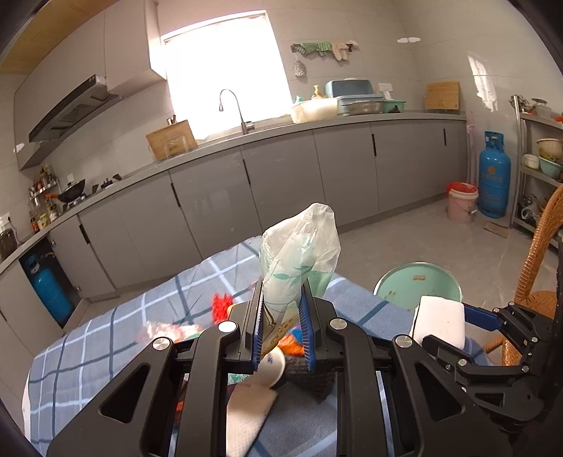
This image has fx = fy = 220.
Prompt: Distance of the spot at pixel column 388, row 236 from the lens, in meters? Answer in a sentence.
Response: Seen from the camera, the spot at pixel column 388, row 236 lies at a depth of 1.316 meters.

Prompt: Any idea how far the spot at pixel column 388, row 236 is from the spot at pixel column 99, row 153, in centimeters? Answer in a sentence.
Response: Measured point to point, the spot at pixel column 388, row 236 and the spot at pixel column 99, row 153 are 244.2 centimeters apart.

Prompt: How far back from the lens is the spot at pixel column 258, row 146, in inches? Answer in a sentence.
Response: In camera coordinates, the spot at pixel column 258, row 146 has a depth of 44.5 inches.

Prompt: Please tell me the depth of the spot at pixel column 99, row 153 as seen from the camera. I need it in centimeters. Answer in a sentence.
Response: The depth of the spot at pixel column 99, row 153 is 135.4 centimeters.

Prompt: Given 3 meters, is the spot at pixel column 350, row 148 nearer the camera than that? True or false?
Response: true

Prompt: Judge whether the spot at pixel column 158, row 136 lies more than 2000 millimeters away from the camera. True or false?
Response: false

